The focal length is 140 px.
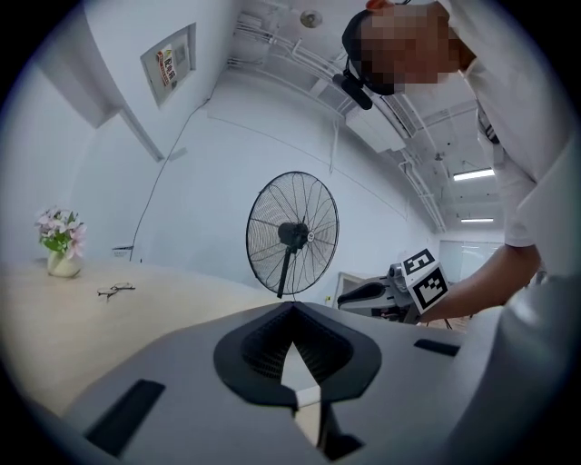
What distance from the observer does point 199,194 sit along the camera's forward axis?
1.165m

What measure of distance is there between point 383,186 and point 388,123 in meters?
1.276

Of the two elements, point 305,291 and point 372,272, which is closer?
point 305,291

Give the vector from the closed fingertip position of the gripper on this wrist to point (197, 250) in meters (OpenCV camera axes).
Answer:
(-0.906, 0.110, 1.049)

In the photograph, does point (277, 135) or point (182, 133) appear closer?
point (182, 133)

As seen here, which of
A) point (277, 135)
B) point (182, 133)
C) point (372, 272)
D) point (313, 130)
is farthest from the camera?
point (372, 272)

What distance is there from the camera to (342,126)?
1.967 meters

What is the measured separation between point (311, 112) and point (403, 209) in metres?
3.055

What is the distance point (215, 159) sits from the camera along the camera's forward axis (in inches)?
47.95

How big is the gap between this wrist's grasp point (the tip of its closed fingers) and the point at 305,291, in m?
1.698

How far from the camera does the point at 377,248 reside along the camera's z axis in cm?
232.9

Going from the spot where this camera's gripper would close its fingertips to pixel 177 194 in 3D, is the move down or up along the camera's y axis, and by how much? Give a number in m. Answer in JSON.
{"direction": "up", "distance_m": 0.423}

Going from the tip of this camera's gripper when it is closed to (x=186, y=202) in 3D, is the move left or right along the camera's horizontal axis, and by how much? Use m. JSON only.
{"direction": "left", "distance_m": 1.013}

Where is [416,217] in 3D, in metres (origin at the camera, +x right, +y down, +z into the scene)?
(3.806, -0.480, 3.323)

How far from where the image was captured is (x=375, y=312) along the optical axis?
0.203 meters

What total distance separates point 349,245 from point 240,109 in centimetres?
239.7

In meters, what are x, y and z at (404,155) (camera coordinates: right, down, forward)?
(2.110, -1.450, 1.929)

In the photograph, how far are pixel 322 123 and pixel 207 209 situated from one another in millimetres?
2076

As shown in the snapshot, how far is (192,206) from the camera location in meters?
1.141

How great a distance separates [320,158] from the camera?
1.764 meters

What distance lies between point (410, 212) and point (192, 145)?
4.811 meters

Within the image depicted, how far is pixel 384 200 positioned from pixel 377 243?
931mm

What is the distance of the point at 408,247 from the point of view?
3023mm

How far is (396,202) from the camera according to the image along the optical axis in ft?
8.831

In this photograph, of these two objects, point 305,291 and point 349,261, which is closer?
point 305,291

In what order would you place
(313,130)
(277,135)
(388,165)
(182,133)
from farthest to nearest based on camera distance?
(388,165), (313,130), (277,135), (182,133)

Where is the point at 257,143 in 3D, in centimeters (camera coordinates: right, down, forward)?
(-39.4, -103.4, 139.9)
